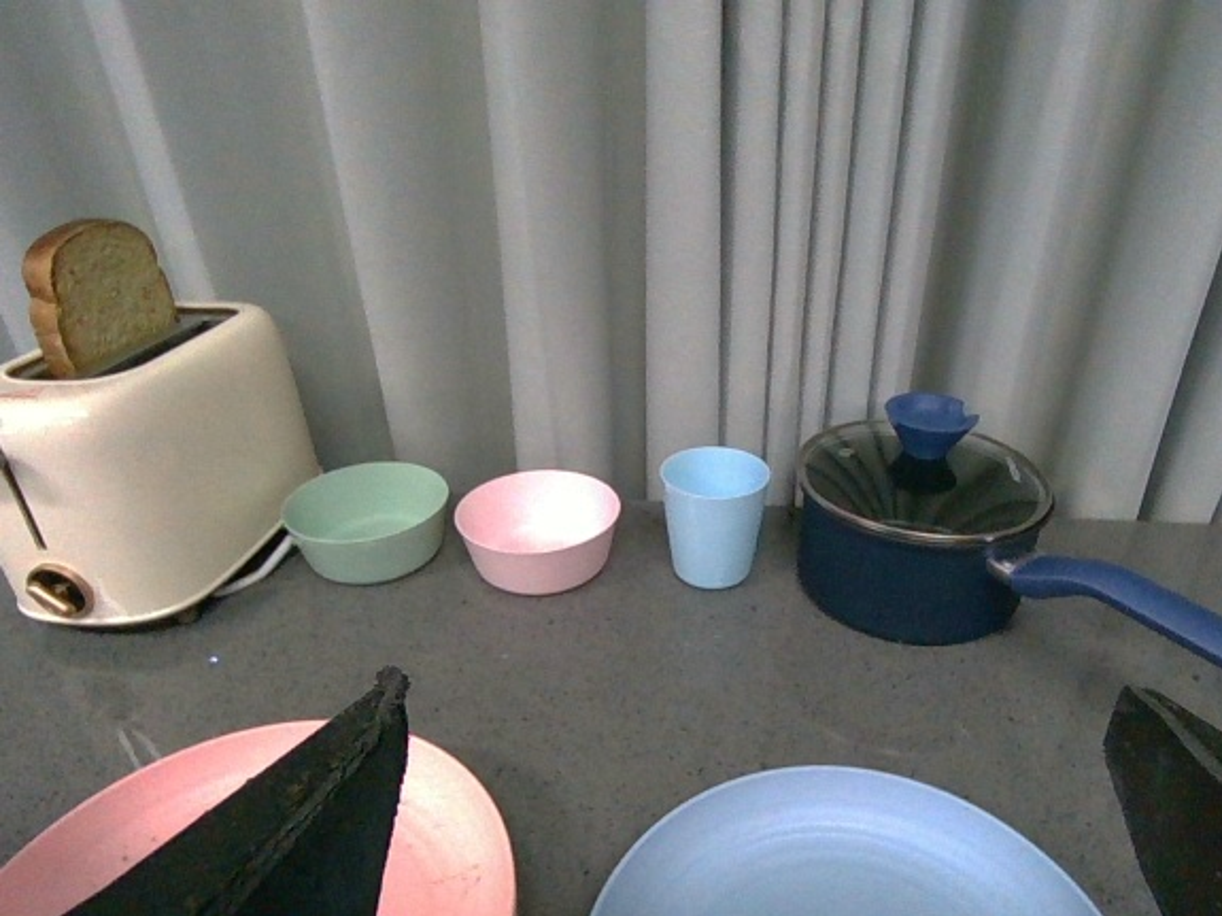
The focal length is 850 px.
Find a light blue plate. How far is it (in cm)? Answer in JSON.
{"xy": [851, 904], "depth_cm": 37.9}
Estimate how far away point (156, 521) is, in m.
0.518
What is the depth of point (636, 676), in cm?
51.7
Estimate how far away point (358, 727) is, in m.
0.087
